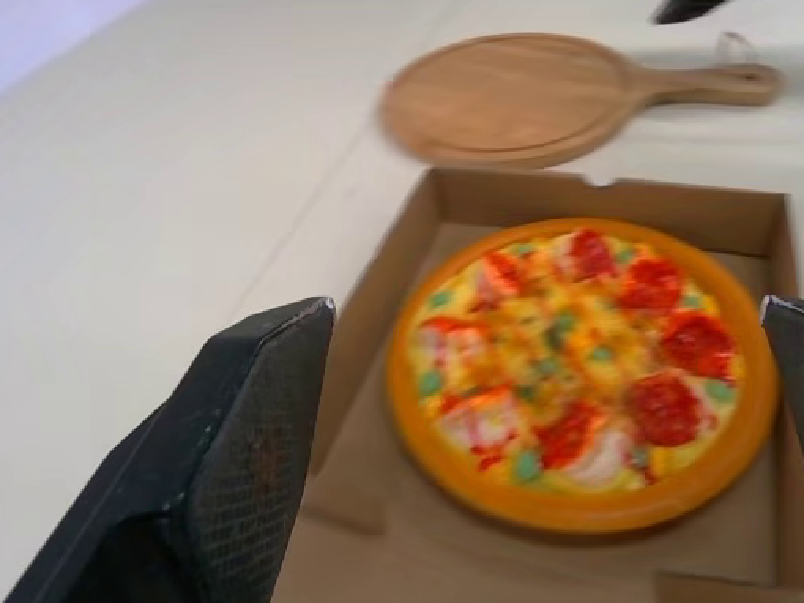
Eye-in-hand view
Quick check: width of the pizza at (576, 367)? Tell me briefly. Approximately 14.0 centimetres.
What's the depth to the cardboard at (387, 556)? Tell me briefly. I'd say 23.4 centimetres.
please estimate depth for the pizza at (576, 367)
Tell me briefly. About 27.1 centimetres.
